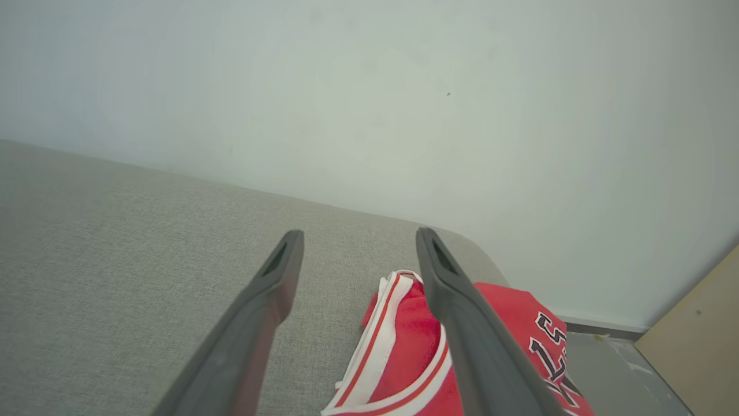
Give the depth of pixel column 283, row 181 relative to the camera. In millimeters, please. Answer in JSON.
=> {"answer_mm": 584}
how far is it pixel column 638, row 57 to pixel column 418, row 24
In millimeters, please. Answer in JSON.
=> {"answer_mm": 411}
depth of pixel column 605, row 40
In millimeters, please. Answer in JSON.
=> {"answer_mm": 474}
